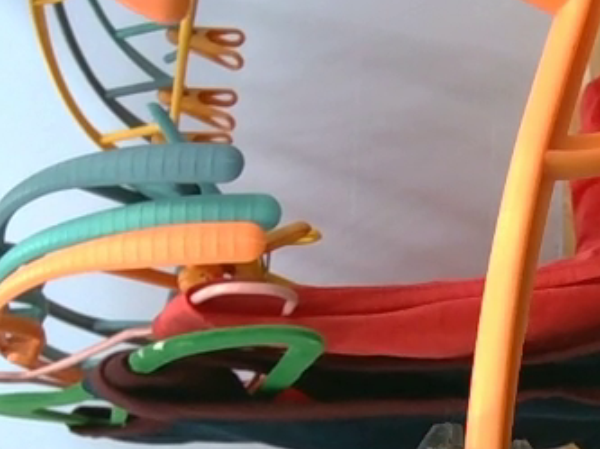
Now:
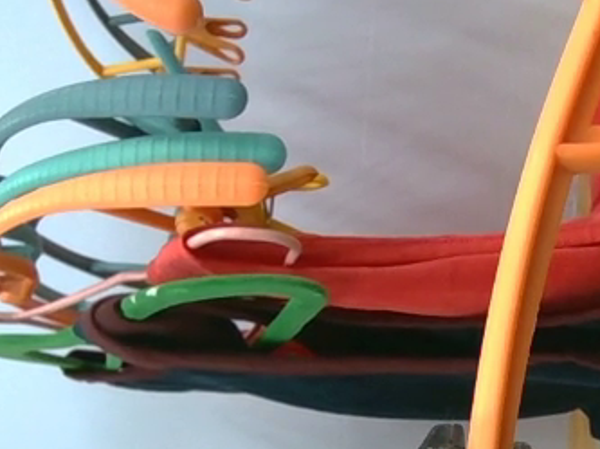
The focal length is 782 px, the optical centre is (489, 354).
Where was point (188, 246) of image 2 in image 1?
[191, 301]
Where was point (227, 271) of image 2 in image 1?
[229, 323]
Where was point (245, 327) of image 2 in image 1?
[246, 376]
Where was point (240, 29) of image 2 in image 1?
[231, 98]
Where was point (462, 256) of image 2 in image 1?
[450, 301]
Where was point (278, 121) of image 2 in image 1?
[271, 182]
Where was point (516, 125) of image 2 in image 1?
[500, 172]
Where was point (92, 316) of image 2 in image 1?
[101, 371]
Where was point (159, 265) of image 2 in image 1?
[163, 321]
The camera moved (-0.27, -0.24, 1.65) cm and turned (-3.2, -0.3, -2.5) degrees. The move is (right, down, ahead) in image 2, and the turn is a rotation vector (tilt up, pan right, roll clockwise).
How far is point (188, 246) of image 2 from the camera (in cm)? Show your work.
Match in image 1: (191, 301)
Lens distortion: small
Corrected for the turn = (191, 301) rotated by (3.2, 0.3, 2.5) degrees = (198, 244)
Parallax in x = 198 - 188 = 10 px
Pixels from centre = 198 - 489 = -291 px
Depth = (focal length * move right - pixels from centre * move ahead) / parallax = (782 * (-0.27) - (-291) * 1.65) / 10 = (-211.14 - (-480.15)) / 10 = 269.01 / 10 = 26.9 cm
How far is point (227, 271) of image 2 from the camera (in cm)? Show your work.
Match in image 1: (229, 323)
Lens distortion: small
Corrected for the turn = (229, 323) rotated by (3.2, 0.3, 2.5) degrees = (235, 268)
Parallax in x = 235 - 227 = 8 px, too small to triangulate
Depth by eye ~ 28.1 cm
